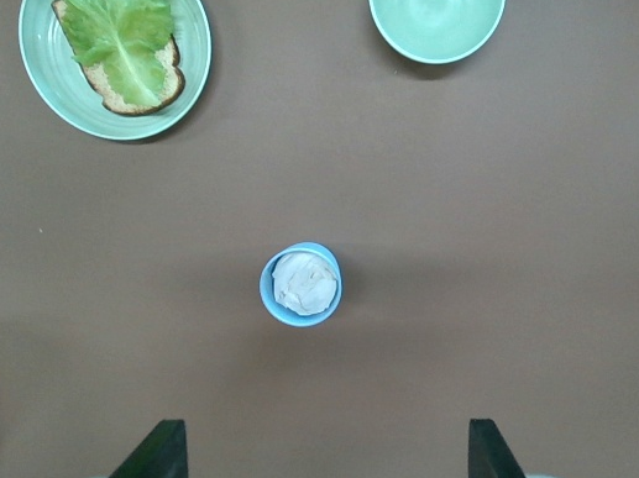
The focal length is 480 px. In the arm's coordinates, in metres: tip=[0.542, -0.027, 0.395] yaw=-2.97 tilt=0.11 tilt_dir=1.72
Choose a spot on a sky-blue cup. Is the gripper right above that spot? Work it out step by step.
Sky-blue cup: pixel (279, 311)
Spot straight below the gripper: (351, 234)
Gap right in the image ≈ -0.073 m
Gap up in the image ≈ -0.062 m
Image right, in the arm's axes = (cos(yaw), sin(yaw)) = (cos(-2.97), sin(-2.97)) = (-0.985, -0.171)
Image up, in the arm's axes = (-sin(yaw), cos(yaw)) = (0.171, -0.985)
Move = gap right · image right + gap up · image up = -0.073 · (-0.985, -0.171) + (-0.062) · (0.171, -0.985) = (0.061, 0.074) m
Goal = tip + move = (0.542, -0.027) + (0.061, 0.074) = (0.603, 0.047) m
Length of the move = √(0.061² + 0.074²) = 0.096 m
Lined up (within 0.02 m)? 0.096 ≥ 0.02, so no
